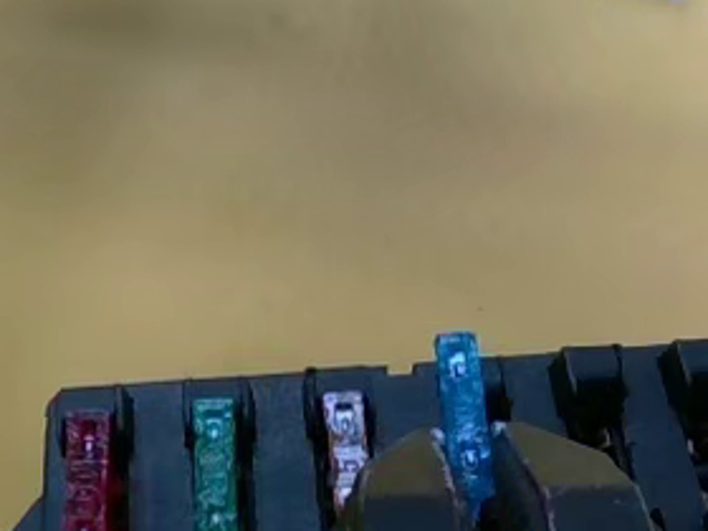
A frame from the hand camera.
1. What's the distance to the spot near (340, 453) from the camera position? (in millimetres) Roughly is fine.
123 mm
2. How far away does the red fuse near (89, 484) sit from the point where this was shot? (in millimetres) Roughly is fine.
118 mm
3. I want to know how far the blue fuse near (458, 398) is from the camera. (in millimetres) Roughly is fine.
107 mm
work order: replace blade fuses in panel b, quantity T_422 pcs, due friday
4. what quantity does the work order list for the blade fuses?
the work order lists T_422 pcs.
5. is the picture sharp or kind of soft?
it's kind of soft and blurry, without much fine detail.
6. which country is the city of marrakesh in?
morocco
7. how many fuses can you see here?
there are four fuses in view.
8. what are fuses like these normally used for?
protecting electrical circuits
